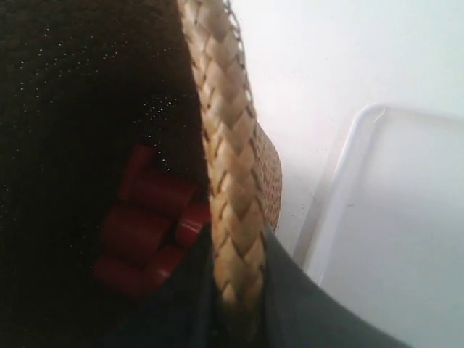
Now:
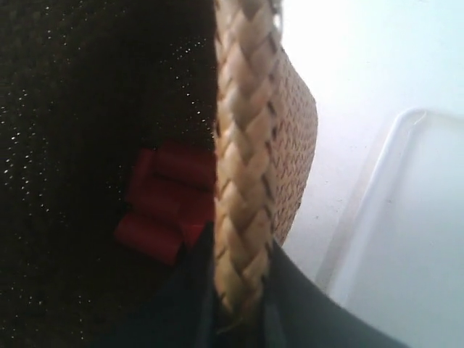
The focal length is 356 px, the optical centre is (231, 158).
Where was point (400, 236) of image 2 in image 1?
[364, 242]
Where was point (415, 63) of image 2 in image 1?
[373, 57]
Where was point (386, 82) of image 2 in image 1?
[344, 79]
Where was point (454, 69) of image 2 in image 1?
[413, 61]
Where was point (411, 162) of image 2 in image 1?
[372, 162]
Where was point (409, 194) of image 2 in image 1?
[372, 196]
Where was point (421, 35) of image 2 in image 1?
[378, 28]
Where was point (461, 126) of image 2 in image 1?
[422, 120]
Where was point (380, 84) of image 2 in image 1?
[339, 81]
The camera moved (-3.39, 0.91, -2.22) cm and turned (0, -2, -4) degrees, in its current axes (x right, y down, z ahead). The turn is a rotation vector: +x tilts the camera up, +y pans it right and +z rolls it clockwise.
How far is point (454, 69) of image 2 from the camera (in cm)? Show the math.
Match in image 1: (413, 61)
Lens distortion: small
Corrected for the turn = (413, 61) rotated by (0, 2, 4) degrees = (435, 73)
Shift in x = 435 - 454 = -19 px
Pixels from centre = 435 - 231 = 204 px
Depth = (focal length * move right - pixels from centre * move ahead) / shift = (356 * (-3.39) - 204 * (-2.22)) / (-19) = (-1206.84 - (-452.88)) / (-19) = -753.96 / (-19) = 39.7 cm
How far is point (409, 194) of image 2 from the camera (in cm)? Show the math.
Match in image 1: (372, 196)
Lens distortion: small
Corrected for the turn = (372, 196) rotated by (0, 2, 4) degrees = (384, 207)
Shift in x = 384 - 409 = -25 px
Pixels from centre = 384 - 231 = 153 px
Depth = (focal length * move right - pixels from centre * move ahead) / shift = (356 * (-3.39) - 153 * (-2.22)) / (-25) = (-1206.84 - (-339.66)) / (-25) = -867.18 / (-25) = 34.7 cm
